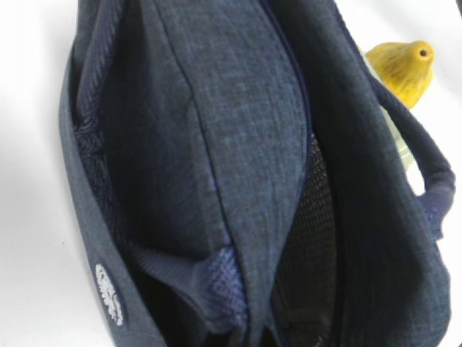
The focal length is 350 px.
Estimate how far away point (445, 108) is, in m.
0.434
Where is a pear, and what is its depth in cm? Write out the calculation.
Pixel: (403, 65)
Edges: (385, 43), (428, 86)
Apparent span = sqrt((428 - 385)**2 + (86 - 43)**2) = 61 px
True span ~ 5.7 cm
Depth = focal length * true span / apparent span = 350 * 5.7 / 61 = 32.7 cm
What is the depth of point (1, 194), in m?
0.288
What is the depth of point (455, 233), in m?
0.390
